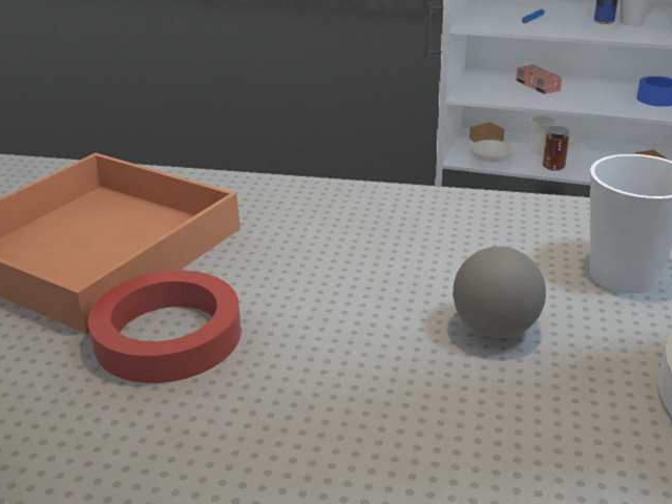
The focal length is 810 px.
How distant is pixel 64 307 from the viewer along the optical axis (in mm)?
608

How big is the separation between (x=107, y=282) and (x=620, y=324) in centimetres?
38.7

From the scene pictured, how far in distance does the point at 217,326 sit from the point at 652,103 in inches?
72.53

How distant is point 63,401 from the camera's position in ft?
1.784

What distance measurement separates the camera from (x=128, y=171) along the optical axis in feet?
2.572

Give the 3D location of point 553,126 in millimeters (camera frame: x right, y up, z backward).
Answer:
(599, 345, -2208)

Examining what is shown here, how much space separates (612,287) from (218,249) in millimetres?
333

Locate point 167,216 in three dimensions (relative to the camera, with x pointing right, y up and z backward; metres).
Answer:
(-0.157, 0.033, -0.759)

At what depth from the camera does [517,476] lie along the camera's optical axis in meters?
0.476

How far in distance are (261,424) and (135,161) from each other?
1954 mm

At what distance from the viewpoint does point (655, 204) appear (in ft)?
1.913

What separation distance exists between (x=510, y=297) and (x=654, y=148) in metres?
1.993

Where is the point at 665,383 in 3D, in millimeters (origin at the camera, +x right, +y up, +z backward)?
(213, -85, -519)

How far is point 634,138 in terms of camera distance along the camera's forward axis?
92.86 inches

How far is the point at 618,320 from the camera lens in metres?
0.606

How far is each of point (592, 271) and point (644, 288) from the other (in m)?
0.042

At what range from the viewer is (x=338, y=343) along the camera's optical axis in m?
0.590

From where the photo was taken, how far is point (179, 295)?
2.069 feet
